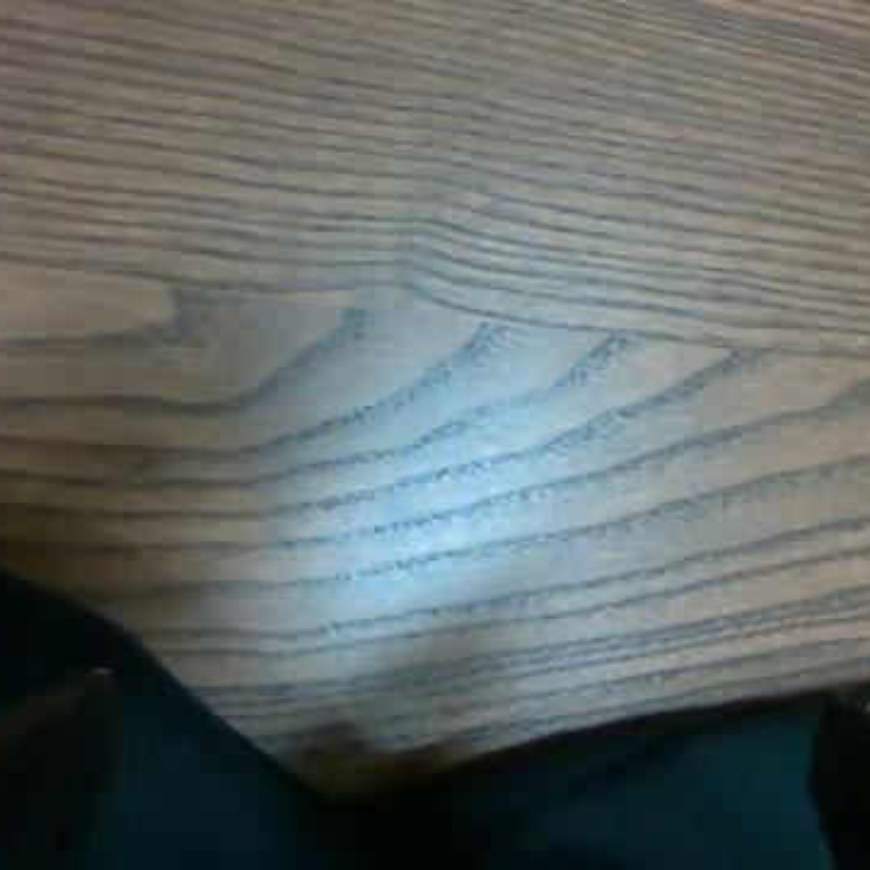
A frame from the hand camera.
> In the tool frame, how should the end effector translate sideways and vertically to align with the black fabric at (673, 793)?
Right: 1.8 inches; down: 3.0 inches.
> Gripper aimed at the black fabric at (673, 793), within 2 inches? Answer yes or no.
no
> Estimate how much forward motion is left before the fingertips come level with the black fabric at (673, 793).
About 2.0 inches.
